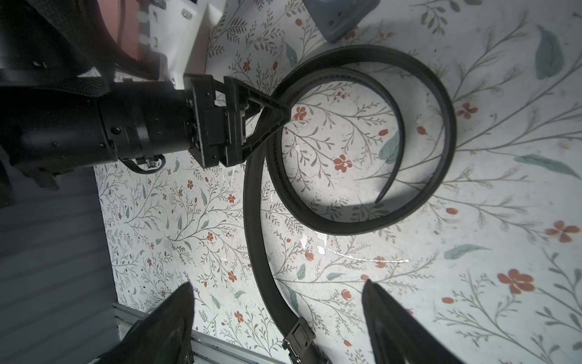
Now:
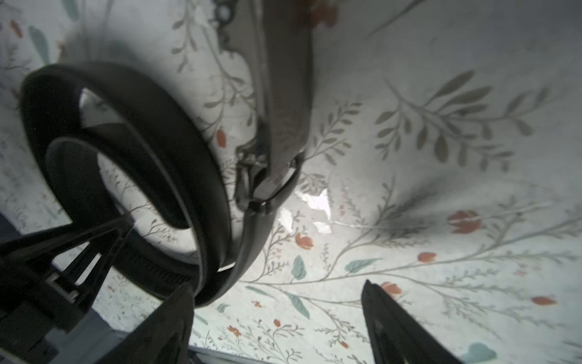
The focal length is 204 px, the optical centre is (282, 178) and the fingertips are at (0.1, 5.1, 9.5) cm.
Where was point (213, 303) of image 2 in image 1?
[234, 288]
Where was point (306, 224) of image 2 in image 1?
[313, 246]
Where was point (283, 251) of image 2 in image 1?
[296, 258]
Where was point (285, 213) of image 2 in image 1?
[304, 237]
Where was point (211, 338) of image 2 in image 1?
[215, 323]
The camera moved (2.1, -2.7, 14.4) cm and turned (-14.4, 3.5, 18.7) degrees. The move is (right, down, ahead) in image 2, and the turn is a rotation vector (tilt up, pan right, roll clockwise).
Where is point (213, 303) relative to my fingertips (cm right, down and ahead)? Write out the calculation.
Same point in image 1: (234, 288)
Lens distortion: small
With the camera's turn undone = (234, 288) rotated by (14.4, -3.5, -18.7) degrees = (253, 240)
Disparity in y = 240 - 303 = -63 px
Pixels from centre = 240 - 178 = 62 px
Depth = (focal length * move down - pixels from centre * move ahead) / disparity = (204 * (-2.7) - 62 * 14.4) / (-63) = (-550.8 - 892.8) / (-63) = -1443.6 / (-63) = 22.9 cm
Right of the camera ~ -7.7 cm
Down from the camera ~ 13.1 cm
Offset = (right, down, depth) - fingertips = (-7.7, 13.1, 22.9) - (0.1, 5.1, 9.5) = (-7.8, 8.0, 13.4) cm
Between the fingers? no
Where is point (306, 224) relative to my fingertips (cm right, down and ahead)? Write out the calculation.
Same point in image 1: (313, 246)
Lens distortion: small, but non-square pixels can throw off triangulation
Estimated depth ~ 13.1 cm
Right of the camera ~ 1.5 cm
Down from the camera ~ 2.8 cm
Offset = (right, down, depth) - fingertips = (1.5, 2.8, 13.1) - (0.1, 5.1, 9.5) = (1.4, -2.3, 3.6) cm
Between the fingers? no
